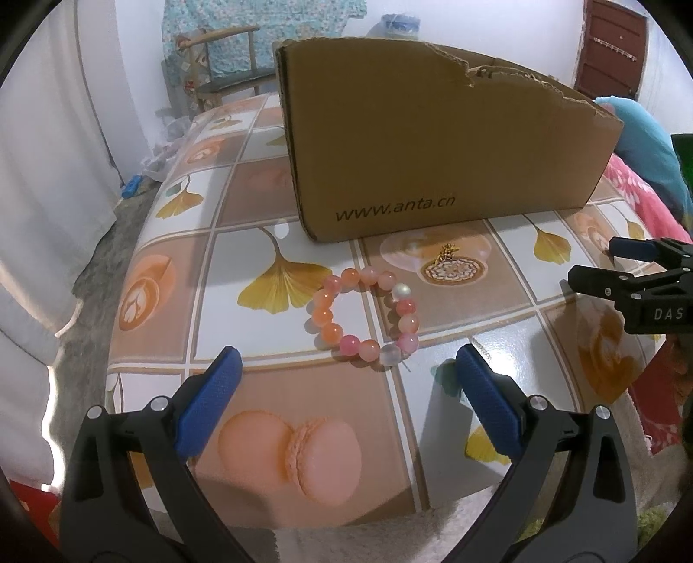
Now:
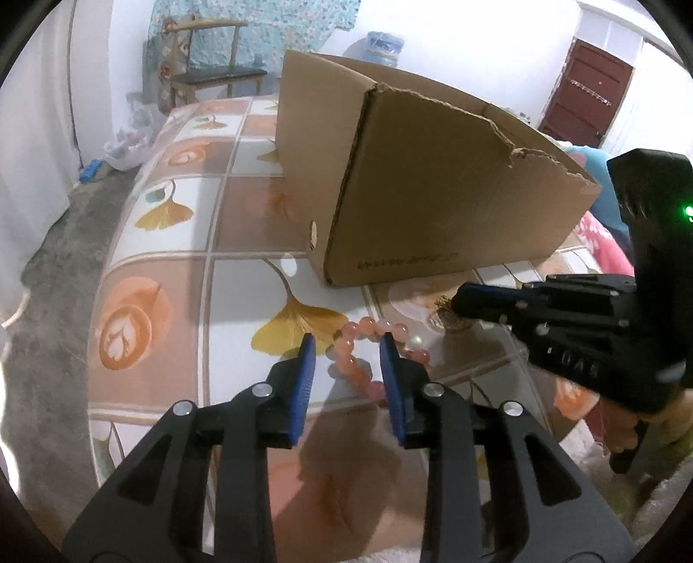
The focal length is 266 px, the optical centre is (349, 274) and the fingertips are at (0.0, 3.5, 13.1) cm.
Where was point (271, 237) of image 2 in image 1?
[269, 207]
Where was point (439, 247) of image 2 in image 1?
[425, 190]
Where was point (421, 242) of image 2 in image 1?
[401, 187]
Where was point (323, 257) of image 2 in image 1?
[299, 213]
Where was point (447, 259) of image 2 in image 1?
[442, 205]
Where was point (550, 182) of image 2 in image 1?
[545, 109]
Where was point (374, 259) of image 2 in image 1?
[353, 209]
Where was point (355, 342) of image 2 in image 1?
[338, 295]
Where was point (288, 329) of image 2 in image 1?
[271, 285]
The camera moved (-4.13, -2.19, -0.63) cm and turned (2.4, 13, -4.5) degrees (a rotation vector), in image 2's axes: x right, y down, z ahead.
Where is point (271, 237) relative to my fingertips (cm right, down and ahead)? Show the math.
In image 1: (269, 207)
Lens distortion: small
Without the rotation = (269, 207) rotated by (-2.4, -13, 4.5) degrees = (204, 204)
Shift in x = 204 − 271 = -67 px
Pixels from centre = 204 − 349 = -145 px
Depth = (focal length × move right − pixels from centre × move ahead) ÷ shift = (266 × (-4.13) − (-145) × (-0.63)) ÷ (-67) = (-1098.58 − 91.35) ÷ (-67) = -1189.93 ÷ (-67) = 17.8 cm
Right of the camera ≈ -5.4 cm
Down from the camera ≈ -2.6 cm
From the fingertips = (right, down, depth) − fingertips = (-5.4, -2.6, 17.8) − (0.0, 3.5, 13.1) = (-5.4, -6.1, 4.7) cm
Would the fingertips close on that exact spot? no
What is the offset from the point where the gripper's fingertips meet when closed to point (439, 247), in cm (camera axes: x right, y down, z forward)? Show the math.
In image 1: (425, 190)
Lens distortion: small
Without the rotation = (425, 190) rotated by (-2.4, -13, 4.5) degrees = (368, 209)
Shift in x = 368 − 439 = -71 px
Pixels from centre = 368 − 349 = 19 px
Depth = (focal length × move right − pixels from centre × move ahead) ÷ shift = (266 × (-4.13) − 19 × (-0.63)) ÷ (-71) = (-1098.58 − (-11.97)) ÷ (-71) = -1086.61 ÷ (-71) = 15.3 cm
Right of the camera ≈ 5.5 cm
Down from the camera ≈ -1.7 cm
From the fingertips = (right, down, depth) − fingertips = (5.5, -1.7, 15.3) − (0.0, 3.5, 13.1) = (5.5, -5.2, 2.2) cm
Would the fingertips close on that exact spot? no
